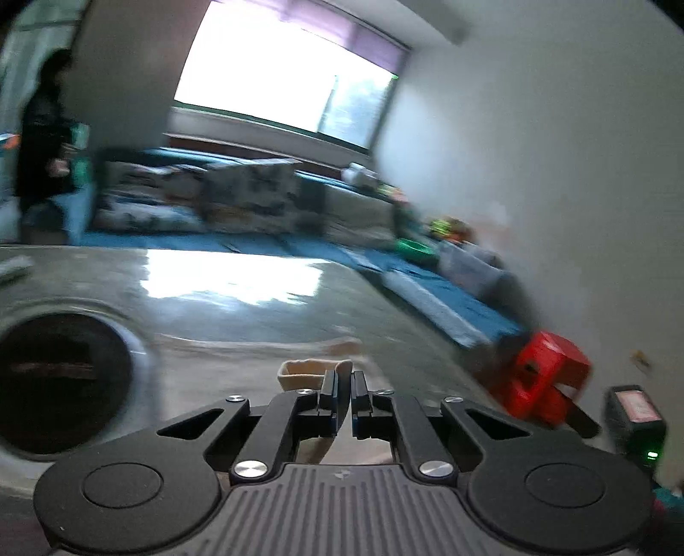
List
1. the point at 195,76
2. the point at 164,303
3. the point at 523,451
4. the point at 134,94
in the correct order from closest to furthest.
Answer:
1. the point at 523,451
2. the point at 164,303
3. the point at 134,94
4. the point at 195,76

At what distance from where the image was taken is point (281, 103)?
2351mm

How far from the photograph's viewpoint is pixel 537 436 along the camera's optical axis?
0.065 m

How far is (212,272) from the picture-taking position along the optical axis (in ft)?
1.774

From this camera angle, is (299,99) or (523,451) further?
(299,99)

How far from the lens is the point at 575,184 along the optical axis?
1.509 meters

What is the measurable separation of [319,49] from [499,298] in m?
2.592

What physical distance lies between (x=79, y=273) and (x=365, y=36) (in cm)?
314.2

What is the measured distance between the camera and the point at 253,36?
72.56 inches

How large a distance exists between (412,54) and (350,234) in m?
2.146

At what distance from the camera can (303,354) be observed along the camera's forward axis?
0.423 metres

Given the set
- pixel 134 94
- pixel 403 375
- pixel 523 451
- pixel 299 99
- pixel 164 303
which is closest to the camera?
pixel 523 451

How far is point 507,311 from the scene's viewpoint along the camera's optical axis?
1951 millimetres

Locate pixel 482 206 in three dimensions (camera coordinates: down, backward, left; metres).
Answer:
(-0.698, -2.103, -1.006)

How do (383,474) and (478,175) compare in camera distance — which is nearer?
(383,474)

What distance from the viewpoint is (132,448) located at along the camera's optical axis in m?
0.058

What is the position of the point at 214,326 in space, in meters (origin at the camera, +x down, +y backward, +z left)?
(0.035, -0.407, 0.179)

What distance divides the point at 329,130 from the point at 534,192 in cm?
193.6

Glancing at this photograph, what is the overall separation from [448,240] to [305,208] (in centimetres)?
104.5

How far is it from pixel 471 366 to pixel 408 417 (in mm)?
1604

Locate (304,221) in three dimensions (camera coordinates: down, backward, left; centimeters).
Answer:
(-55.2, -213.0, 28.3)

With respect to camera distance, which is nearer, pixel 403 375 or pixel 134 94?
pixel 403 375

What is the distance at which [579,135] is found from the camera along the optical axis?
4.619 ft
